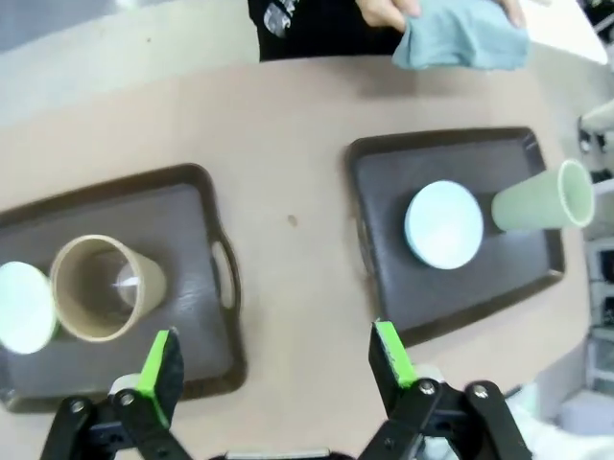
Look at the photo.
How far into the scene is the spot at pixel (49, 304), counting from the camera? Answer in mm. 331
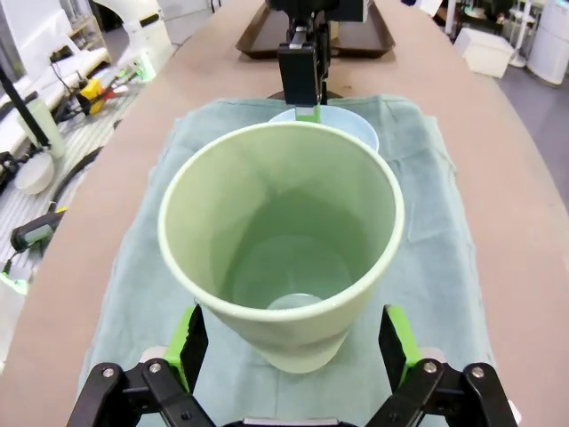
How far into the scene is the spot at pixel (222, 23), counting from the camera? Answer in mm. 694
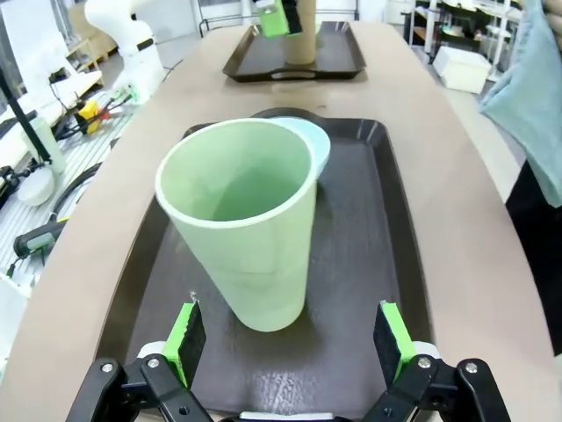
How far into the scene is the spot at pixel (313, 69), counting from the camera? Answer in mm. 555
